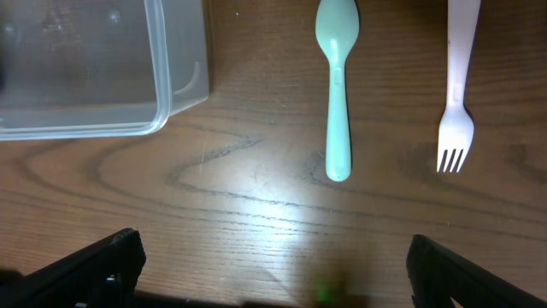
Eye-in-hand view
Judging by the camera view, is the fork seen at (456, 127) farther away than 10 cm from the gripper's fingertips, straight-line?
a. Yes b. No

a

In this photo, is the container seen at (103, 58) on the right or the left side of the gripper?
a. right b. left

b

Taking the container seen at (103, 58) as the fixed target, in which direction, right or left, must the teal spoon seen at (337, 22) travel within the frame?
a. right b. left

b

Looking from the teal spoon seen at (337, 22) in the image, is the fork seen at (456, 127) up or down?
a. down b. up

a

